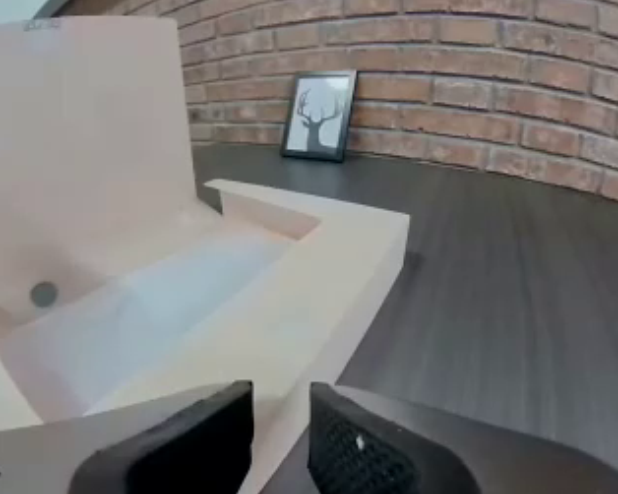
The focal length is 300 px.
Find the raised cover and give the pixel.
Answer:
[28,156]

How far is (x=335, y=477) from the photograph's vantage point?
0.271 ft

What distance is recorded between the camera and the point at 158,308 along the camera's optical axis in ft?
0.65

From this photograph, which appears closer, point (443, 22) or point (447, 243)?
point (447, 243)

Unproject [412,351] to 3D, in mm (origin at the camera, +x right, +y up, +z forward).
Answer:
(73, -72, 198)

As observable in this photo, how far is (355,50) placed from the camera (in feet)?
1.82

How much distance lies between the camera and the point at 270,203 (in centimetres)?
25.3

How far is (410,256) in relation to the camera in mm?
300

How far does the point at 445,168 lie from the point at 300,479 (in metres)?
0.58

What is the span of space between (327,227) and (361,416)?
153 millimetres

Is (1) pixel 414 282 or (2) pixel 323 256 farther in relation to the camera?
(1) pixel 414 282

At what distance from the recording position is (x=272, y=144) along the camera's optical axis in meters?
0.76

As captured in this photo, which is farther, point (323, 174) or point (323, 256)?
point (323, 174)

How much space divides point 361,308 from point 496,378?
0.11 meters

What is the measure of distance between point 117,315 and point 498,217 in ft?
1.49

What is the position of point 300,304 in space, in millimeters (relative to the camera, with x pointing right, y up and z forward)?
(-4, -30, 152)

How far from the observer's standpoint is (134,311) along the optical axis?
19.2cm

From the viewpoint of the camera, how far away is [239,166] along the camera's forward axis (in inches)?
23.80
